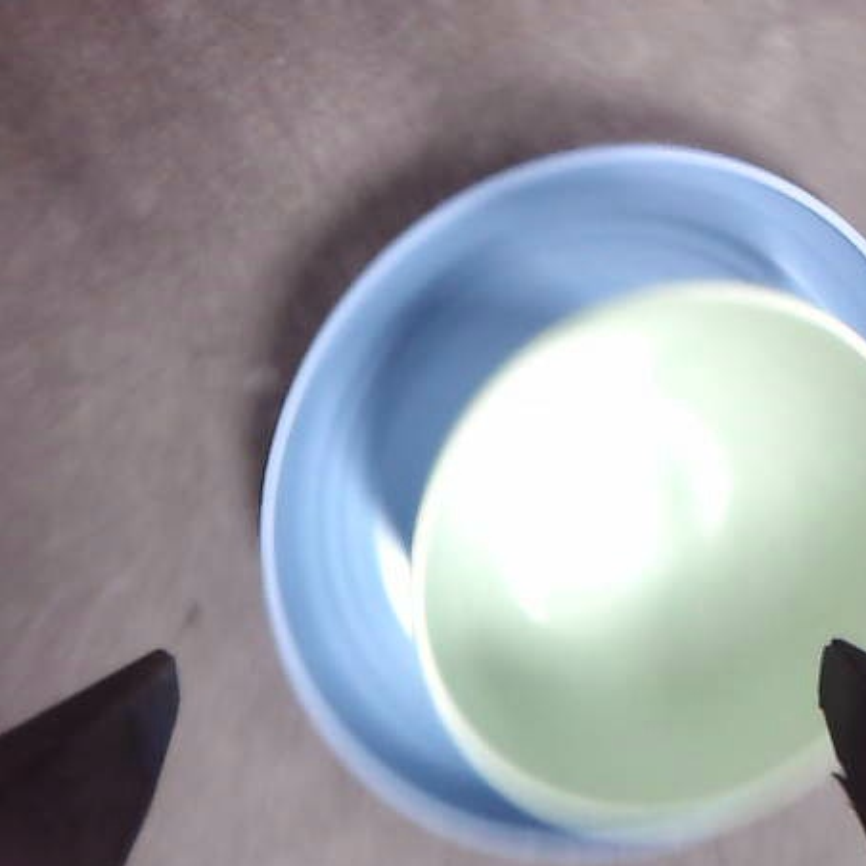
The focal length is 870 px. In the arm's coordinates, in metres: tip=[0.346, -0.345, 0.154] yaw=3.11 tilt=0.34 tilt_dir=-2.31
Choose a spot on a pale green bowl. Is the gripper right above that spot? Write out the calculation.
Pale green bowl: at (690, 489)
Where the gripper would land: (431, 554)
Error right in the image: about 0.083 m
Error up in the image: about 0.007 m
Image right, in the arm's axes = (cos(yaw), sin(yaw)) = (cos(3.11), sin(3.11)) = (-1.000, 0.032)
Image up, in the arm's axes = (-sin(yaw), cos(yaw)) = (-0.032, -1.000)
Move = error right * image right + error up * image up = 0.083 * (-1.000, 0.032) + 0.007 * (-0.032, -1.000) = (-0.083, -0.004) m
New position = tip + move = (0.346, -0.345) + (-0.083, -0.004) = (0.263, -0.349) m
Distance to move = sqrt((-0.083)^2 + (-0.004)^2) = 0.083 m
Lined up (within 0.02 m)? 0.083 >= 0.02, so no
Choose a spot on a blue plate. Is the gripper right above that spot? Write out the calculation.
Blue plate: at (568, 230)
Where the gripper would land: (431, 554)
Error right in the image: about 0.043 m
Error up in the image: about 0.079 m
Image right, in the arm's axes = (cos(yaw), sin(yaw)) = (cos(3.11), sin(3.11)) = (-1.000, 0.032)
Image up, in the arm's axes = (-sin(yaw), cos(yaw)) = (-0.032, -1.000)
Move = error right * image right + error up * image up = 0.043 * (-1.000, 0.032) + 0.079 * (-0.032, -1.000) = (-0.046, -0.078) m
New position = tip + move = (0.346, -0.345) + (-0.046, -0.078) = (0.300, -0.423) m
Distance to move = sqrt((-0.046)^2 + (-0.078)^2) = 0.091 m
Lined up (within 0.02 m)? 0.091 >= 0.02, so no
